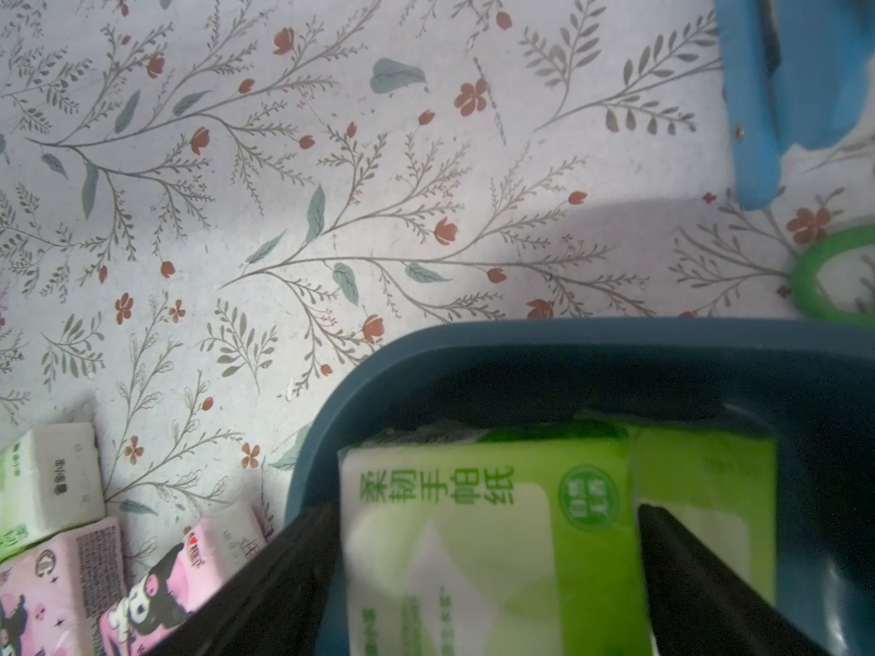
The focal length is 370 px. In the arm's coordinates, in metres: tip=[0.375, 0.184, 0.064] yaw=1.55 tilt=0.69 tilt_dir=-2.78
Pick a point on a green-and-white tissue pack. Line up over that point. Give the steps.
Green-and-white tissue pack: at (458, 568)
Going straight down, the gripper lands at: (485, 530)
Error right in the picture ≈ -0.003 m
Error up in the picture ≈ -0.004 m
Picture right, in the arm's axes = (cos(yaw), sin(yaw)) = (cos(1.55), sin(1.55)) = (0.021, 1.000)
Picture up, in the arm's axes = (-sin(yaw), cos(yaw)) = (-1.000, 0.021)
Move = error right × picture right + error up × picture up = -0.003 × (0.021, 1.000) + (-0.004) × (-1.000, 0.021) = (0.004, -0.003) m
New position = tip + move = (0.375, 0.184) + (0.004, -0.003) = (0.379, 0.181) m
Length of the move = √(0.004² + (-0.003)²) = 0.005 m
Lined up already (within 0.02 m)? 0.005 < 0.02, so yes
